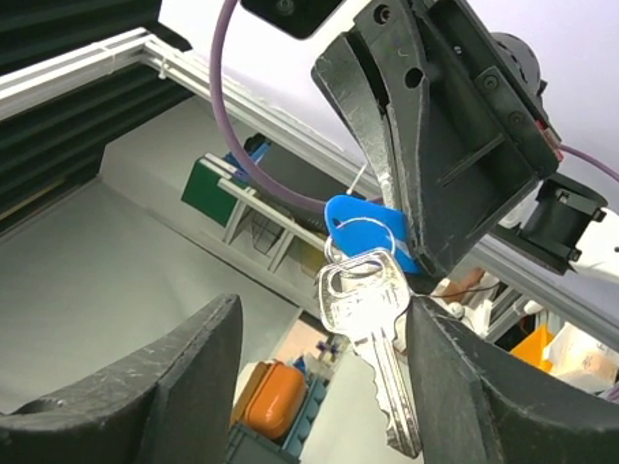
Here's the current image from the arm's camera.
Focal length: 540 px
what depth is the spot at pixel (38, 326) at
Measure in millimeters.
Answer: 2999 mm
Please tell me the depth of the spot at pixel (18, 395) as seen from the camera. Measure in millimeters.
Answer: 2731 mm
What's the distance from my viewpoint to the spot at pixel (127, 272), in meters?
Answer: 3.40 m
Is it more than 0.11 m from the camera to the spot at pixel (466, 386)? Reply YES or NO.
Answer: NO
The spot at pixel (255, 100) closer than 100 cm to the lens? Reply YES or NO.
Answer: YES
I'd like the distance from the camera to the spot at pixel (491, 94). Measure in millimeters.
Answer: 218 mm
